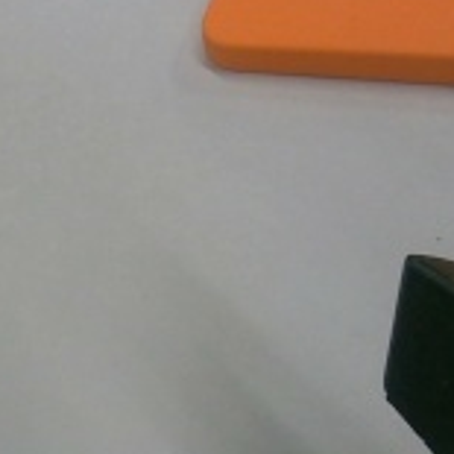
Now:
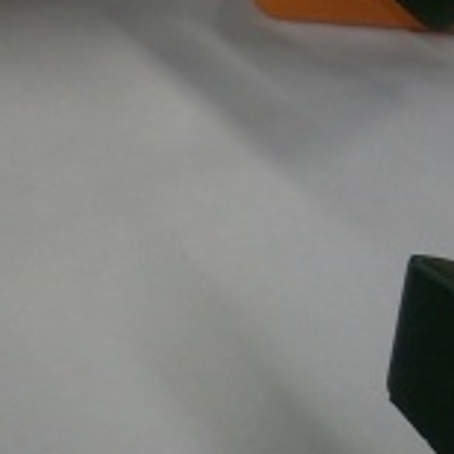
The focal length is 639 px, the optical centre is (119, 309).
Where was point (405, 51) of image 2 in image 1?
[349, 98]
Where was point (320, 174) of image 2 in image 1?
[272, 215]
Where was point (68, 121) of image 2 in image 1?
[35, 167]
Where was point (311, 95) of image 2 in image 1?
[263, 140]
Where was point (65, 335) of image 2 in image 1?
[33, 375]
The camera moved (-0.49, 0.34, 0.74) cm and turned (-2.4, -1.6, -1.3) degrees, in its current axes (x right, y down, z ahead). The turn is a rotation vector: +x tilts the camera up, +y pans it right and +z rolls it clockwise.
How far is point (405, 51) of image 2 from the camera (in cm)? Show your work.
Match in image 1: (349, 98)
Lens distortion: small
Without the rotation = (349, 98) rotated by (2.4, 1.6, 1.3) degrees = (378, 71)
Shift in x = 378 - 405 = -27 px
Pixels from centre = 378 - 119 = 259 px
Depth = (focal length * move right - pixels from centre * move ahead) / shift = (639 * (-0.49) - 259 * 0.74) / (-27) = (-313.11 - 191.66) / (-27) = -504.77 / (-27) = 18.7 cm
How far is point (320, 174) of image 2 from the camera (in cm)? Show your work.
Match in image 1: (272, 215)
Lens distortion: small
Without the rotation = (272, 215) rotated by (2.4, 1.6, 1.3) degrees = (295, 190)
Shift in x = 295 - 320 = -25 px
Pixels from centre = 295 - 119 = 176 px
Depth = (focal length * move right - pixels from centre * move ahead) / shift = (639 * (-0.49) - 176 * 0.74) / (-25) = (-313.11 - 130.24) / (-25) = -443.35 / (-25) = 17.7 cm
